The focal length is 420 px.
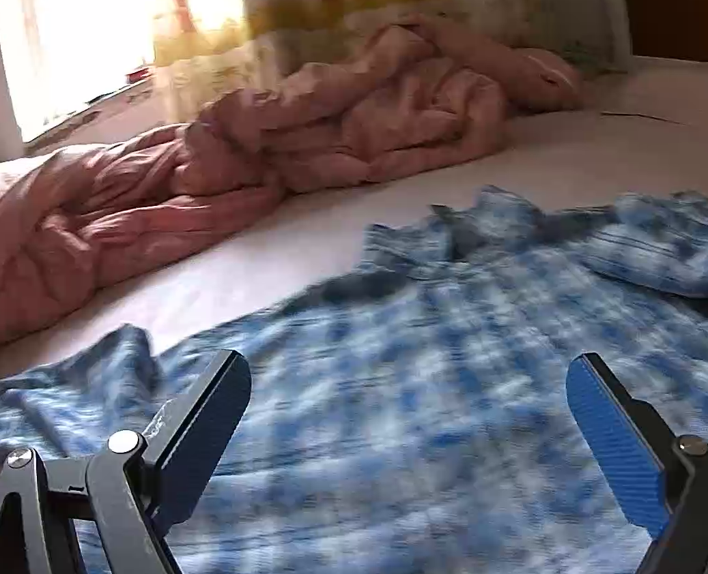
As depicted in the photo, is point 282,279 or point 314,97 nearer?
point 282,279

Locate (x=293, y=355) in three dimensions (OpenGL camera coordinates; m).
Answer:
(-0.051, -0.058, -0.348)

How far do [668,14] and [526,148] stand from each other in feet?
2.858

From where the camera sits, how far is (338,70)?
0.699 m

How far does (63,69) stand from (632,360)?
69.35 inches

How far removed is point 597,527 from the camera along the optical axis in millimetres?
136

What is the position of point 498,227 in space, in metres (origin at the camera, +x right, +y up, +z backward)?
(0.154, 0.063, -0.427)

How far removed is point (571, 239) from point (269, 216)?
0.460 meters

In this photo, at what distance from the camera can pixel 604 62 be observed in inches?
43.46

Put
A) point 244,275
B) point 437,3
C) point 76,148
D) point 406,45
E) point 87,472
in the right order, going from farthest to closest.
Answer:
1. point 437,3
2. point 406,45
3. point 76,148
4. point 244,275
5. point 87,472

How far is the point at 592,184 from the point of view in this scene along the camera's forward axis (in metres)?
0.462

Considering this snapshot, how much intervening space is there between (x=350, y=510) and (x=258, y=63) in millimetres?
1111

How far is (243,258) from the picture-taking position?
0.554 m

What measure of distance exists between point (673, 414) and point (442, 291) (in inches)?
9.49

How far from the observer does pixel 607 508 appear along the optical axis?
5.46 inches

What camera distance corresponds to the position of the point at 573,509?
0.148 m

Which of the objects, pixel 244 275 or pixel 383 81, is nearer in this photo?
pixel 244 275

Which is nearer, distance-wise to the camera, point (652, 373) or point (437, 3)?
point (652, 373)

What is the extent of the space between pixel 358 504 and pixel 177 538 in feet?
0.368

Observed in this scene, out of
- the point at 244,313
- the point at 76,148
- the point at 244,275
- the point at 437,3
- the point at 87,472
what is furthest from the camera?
the point at 437,3

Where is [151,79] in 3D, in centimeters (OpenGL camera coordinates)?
(-65.9, 62.1, -109.0)

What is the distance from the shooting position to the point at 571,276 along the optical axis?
13.10 inches

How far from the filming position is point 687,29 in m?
0.741
